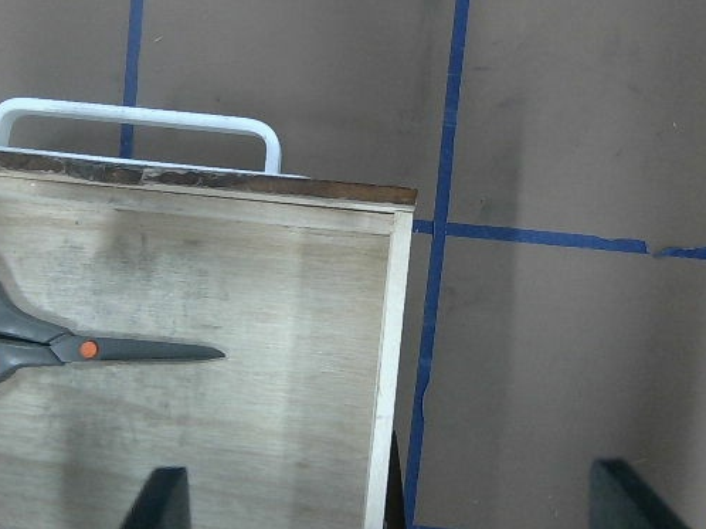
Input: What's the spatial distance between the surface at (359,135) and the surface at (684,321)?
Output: 11.1 inches.
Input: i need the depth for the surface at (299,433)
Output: 15.7 inches.
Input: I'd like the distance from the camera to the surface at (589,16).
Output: 18.8 inches.
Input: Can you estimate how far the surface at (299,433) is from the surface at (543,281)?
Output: 8.8 inches.
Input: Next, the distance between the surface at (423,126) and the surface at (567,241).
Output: 5.5 inches.
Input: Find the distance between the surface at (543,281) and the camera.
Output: 19.8 inches.
